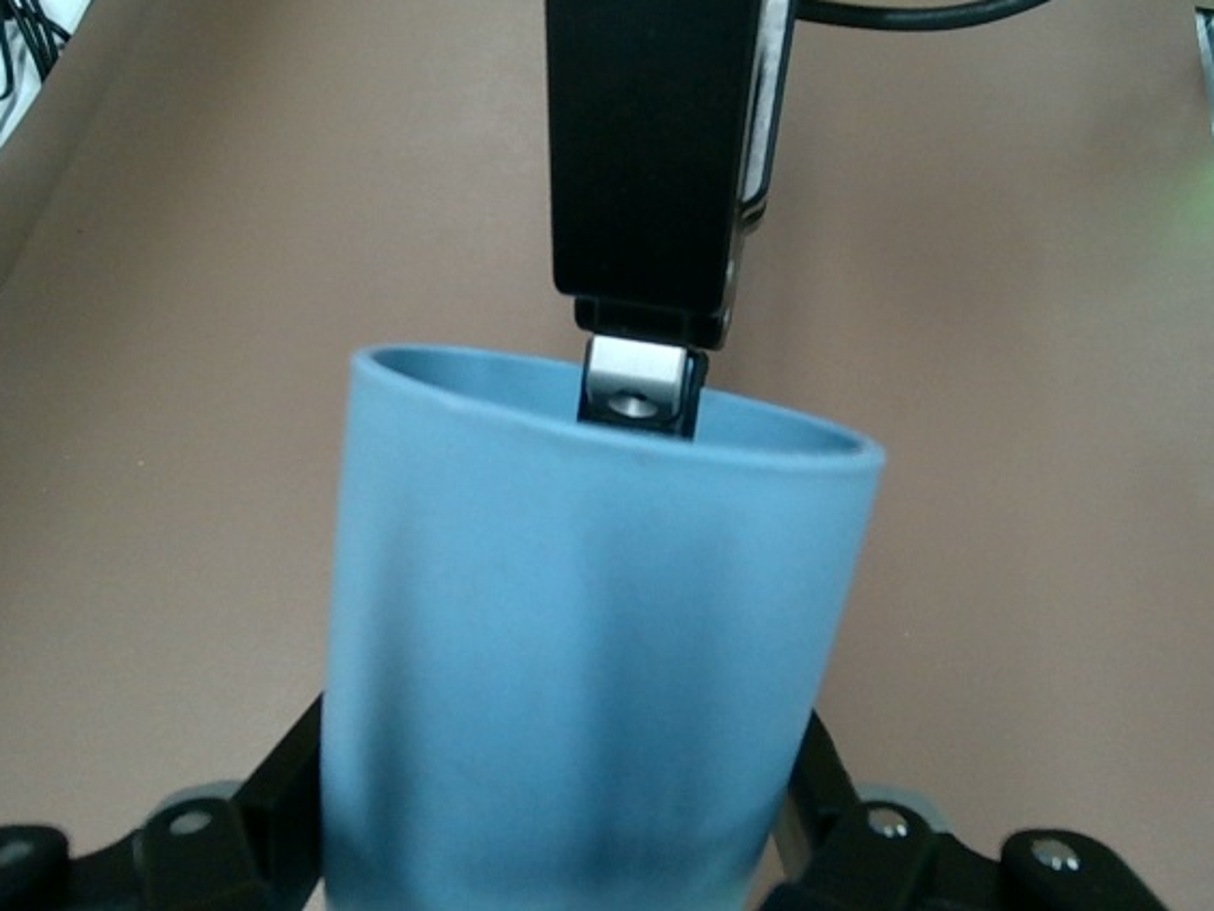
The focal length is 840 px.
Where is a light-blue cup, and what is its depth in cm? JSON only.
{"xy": [584, 614], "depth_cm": 14.0}
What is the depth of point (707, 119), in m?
0.15
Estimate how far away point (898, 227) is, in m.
0.65
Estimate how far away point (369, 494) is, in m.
0.15
